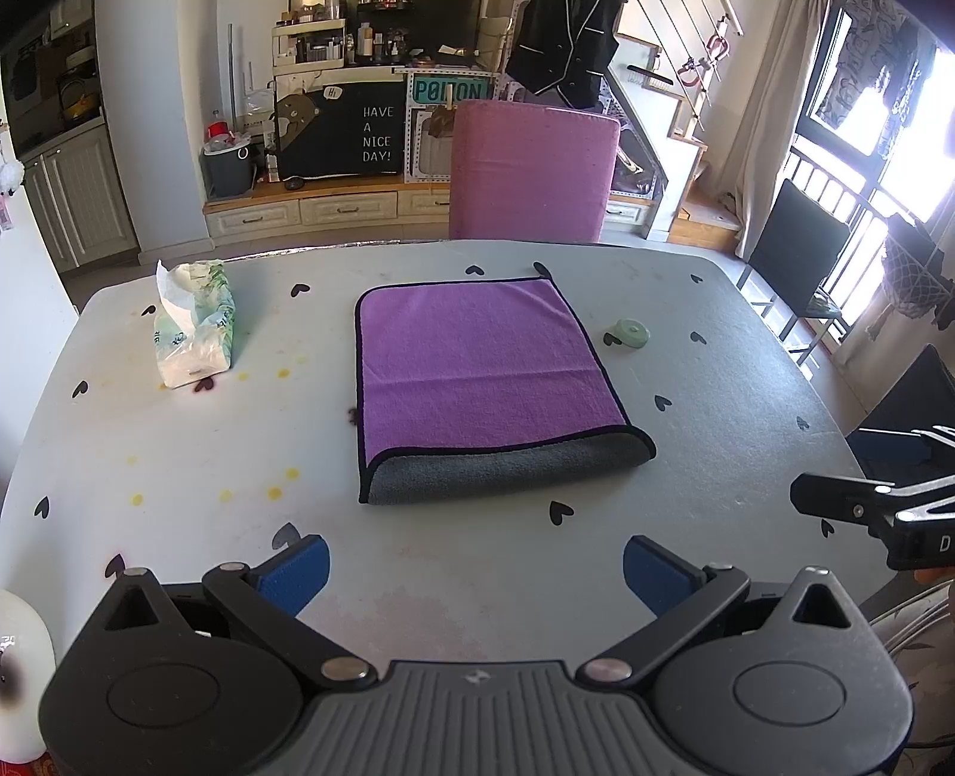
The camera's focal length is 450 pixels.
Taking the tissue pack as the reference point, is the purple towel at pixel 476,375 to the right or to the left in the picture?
Right

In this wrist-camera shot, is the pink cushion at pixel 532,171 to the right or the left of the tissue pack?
Right

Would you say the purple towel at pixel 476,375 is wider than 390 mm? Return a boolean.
False

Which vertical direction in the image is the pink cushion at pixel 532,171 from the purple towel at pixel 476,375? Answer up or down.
Up

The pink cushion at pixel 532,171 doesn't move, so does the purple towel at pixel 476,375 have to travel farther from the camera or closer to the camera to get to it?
Farther

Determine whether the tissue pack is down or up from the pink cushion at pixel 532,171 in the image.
Down

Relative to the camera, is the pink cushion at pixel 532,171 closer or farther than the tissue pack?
Farther

